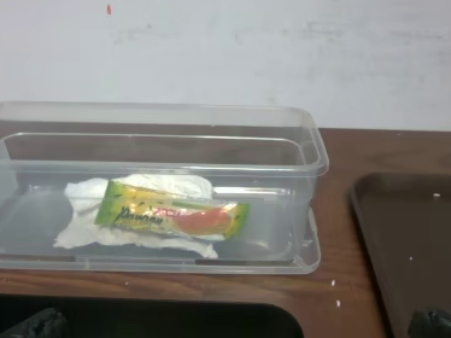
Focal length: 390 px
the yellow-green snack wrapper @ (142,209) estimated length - 11 cm
